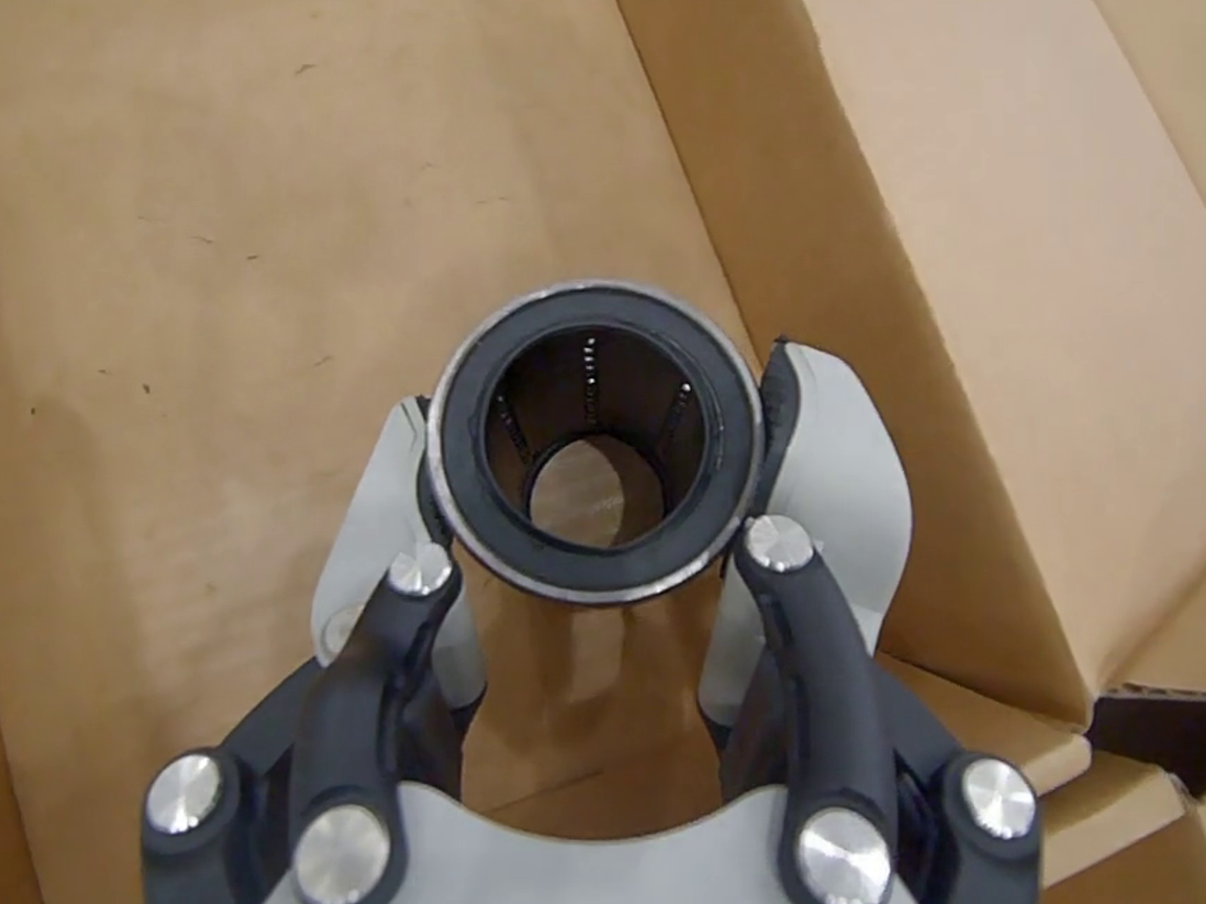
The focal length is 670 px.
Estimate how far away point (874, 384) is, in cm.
13.6
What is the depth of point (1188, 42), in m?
0.241
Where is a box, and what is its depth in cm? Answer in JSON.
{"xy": [158, 147], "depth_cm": 17.5}
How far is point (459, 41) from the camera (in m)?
0.190
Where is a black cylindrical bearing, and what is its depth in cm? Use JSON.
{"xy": [580, 362], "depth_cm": 12.2}
